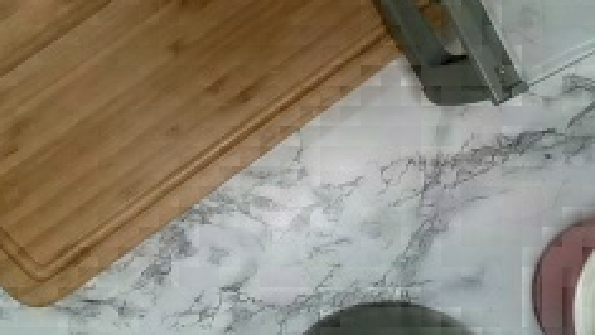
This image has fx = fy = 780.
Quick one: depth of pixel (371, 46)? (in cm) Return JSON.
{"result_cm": 49.5}
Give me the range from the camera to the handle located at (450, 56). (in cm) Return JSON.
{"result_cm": 47.9}
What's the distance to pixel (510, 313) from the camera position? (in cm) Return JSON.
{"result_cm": 51.5}
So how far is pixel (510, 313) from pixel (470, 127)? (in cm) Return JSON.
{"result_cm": 12.3}
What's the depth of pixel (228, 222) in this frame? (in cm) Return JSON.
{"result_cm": 50.8}
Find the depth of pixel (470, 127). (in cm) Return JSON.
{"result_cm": 51.5}
